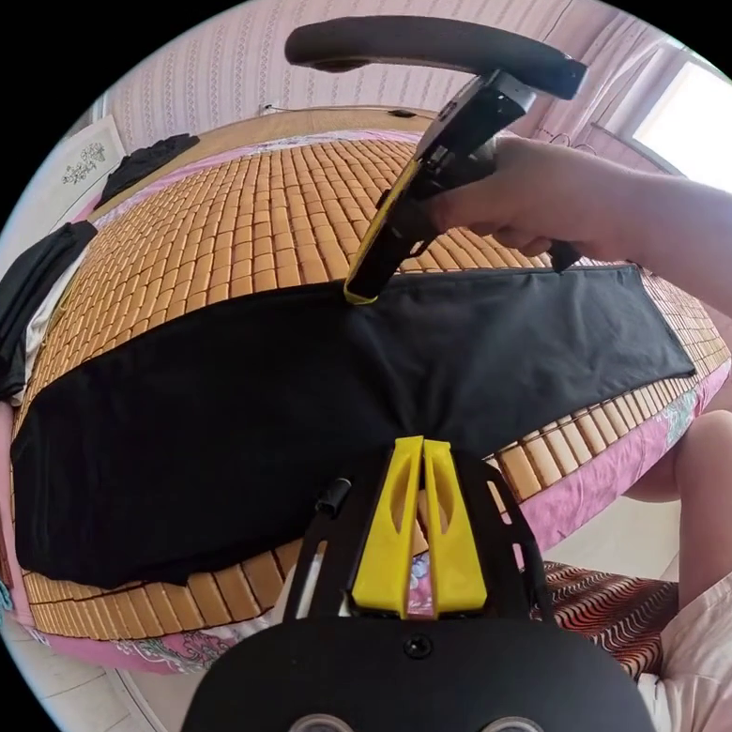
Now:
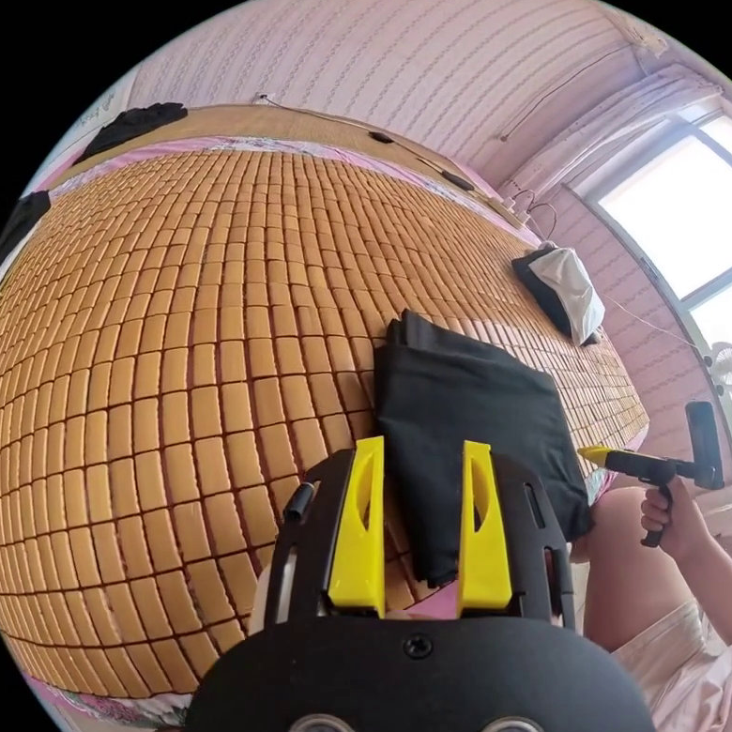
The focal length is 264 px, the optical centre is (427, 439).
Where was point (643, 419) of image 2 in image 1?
[725, 352]
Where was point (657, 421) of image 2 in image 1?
out of view
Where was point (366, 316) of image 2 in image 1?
[455, 253]
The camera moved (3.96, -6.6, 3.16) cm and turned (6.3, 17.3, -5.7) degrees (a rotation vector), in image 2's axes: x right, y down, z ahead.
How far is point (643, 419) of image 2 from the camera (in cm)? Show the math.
In image 1: (725, 352)
Lens distortion: too large to triangulate
Estimated depth ≈ 95.3 cm
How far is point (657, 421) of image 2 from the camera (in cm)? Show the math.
In image 1: out of view, so can't triangulate
Estimated depth ≈ 139.9 cm
